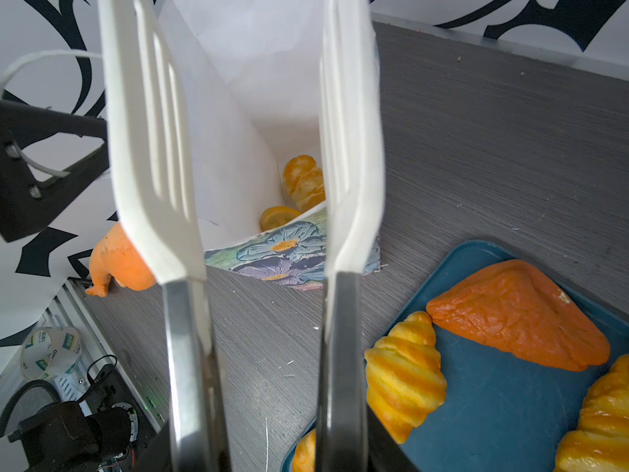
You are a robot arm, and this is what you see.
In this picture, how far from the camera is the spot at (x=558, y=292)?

About 12.3 in

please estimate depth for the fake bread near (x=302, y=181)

About 14.2 in

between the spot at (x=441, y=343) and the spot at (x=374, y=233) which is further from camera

The spot at (x=441, y=343)

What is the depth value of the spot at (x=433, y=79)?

About 16.9 in

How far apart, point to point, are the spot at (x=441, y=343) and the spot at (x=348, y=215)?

About 12.7 in

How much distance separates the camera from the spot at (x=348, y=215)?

About 2.7 in

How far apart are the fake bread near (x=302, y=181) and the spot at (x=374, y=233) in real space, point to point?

About 11.9 in

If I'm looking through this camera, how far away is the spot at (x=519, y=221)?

About 14.1 in

